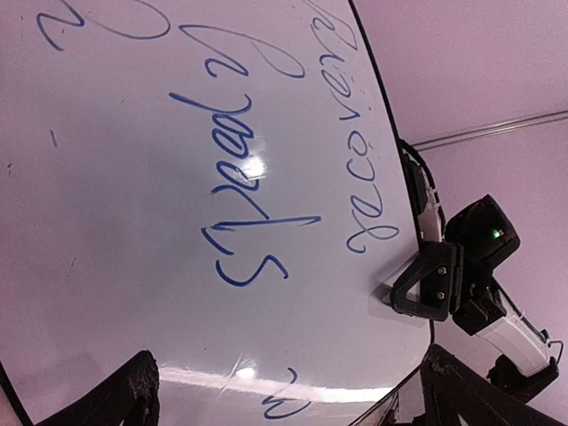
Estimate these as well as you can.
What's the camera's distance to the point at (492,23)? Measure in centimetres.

41.2 centimetres

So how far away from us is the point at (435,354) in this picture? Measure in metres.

0.086 metres

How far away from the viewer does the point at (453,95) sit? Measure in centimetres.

65.1 centimetres

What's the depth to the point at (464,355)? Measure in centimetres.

72.4 centimetres

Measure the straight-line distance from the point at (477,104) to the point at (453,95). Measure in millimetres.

100 millimetres

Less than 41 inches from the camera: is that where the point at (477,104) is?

Yes

